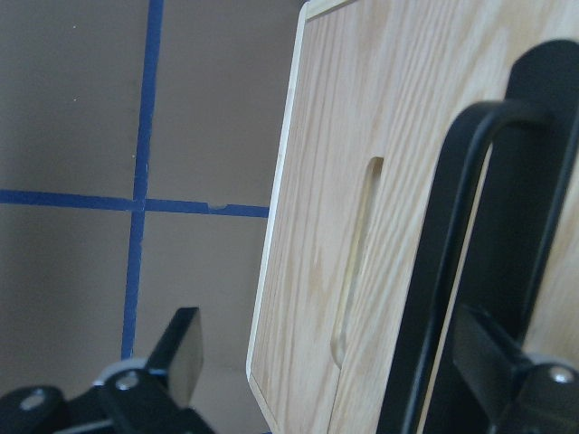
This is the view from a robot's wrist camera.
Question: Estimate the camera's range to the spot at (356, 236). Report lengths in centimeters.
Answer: 24.4

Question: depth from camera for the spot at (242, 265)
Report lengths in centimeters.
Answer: 38.1

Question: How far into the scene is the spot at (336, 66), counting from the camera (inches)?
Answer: 10.9

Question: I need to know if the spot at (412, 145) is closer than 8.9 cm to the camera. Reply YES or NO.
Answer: NO.

